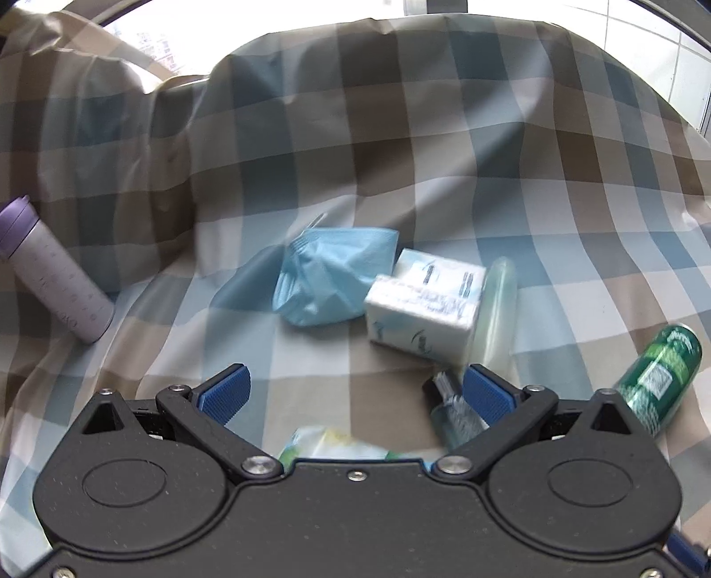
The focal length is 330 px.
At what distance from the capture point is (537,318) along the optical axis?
245 millimetres

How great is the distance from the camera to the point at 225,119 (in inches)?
11.87

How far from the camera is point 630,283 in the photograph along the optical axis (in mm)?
251

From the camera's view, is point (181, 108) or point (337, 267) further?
point (181, 108)

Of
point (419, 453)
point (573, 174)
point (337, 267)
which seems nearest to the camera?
point (419, 453)

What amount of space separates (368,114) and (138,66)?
29.9 centimetres

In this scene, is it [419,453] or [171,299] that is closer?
[419,453]

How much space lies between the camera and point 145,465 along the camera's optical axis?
0.164ft

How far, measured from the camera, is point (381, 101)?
30.0cm

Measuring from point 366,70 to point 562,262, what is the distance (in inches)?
10.82

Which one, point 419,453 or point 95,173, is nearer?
point 419,453

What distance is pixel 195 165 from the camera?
0.313 meters

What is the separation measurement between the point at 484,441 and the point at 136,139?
0.399m

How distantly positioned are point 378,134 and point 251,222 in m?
0.160

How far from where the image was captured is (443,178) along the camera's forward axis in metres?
0.290

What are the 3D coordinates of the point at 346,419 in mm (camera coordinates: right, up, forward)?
(-7, -88, 215)

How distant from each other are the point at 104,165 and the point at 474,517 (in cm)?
42.8

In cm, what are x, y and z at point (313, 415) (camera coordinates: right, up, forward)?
(-3.0, -8.8, 21.9)

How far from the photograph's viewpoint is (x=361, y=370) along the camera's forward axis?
23.8 cm

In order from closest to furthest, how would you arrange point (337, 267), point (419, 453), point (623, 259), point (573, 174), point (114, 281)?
point (419, 453) → point (337, 267) → point (623, 259) → point (573, 174) → point (114, 281)

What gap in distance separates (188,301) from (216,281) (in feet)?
0.120

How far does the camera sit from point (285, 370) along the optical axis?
0.245 metres

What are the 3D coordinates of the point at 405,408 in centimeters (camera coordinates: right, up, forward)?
(3.3, -8.1, 21.6)
